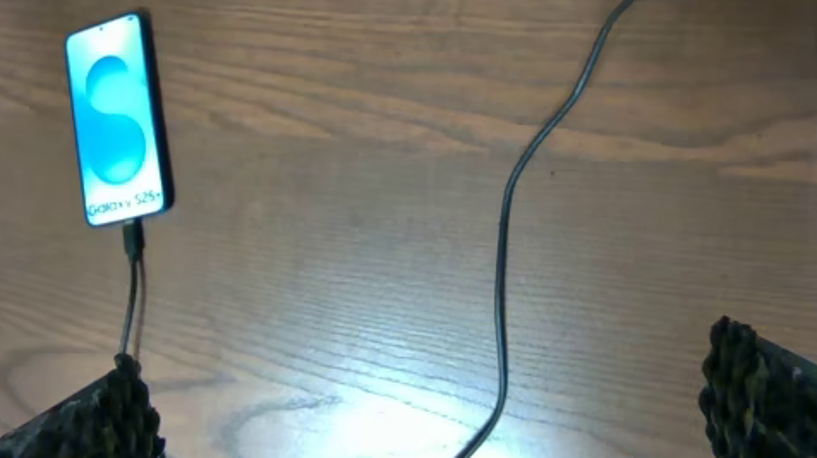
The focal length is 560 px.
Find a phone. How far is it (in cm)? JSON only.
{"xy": [122, 144], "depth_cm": 42.4}
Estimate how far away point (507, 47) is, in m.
0.368
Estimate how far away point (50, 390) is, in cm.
44.1
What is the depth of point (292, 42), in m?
0.404
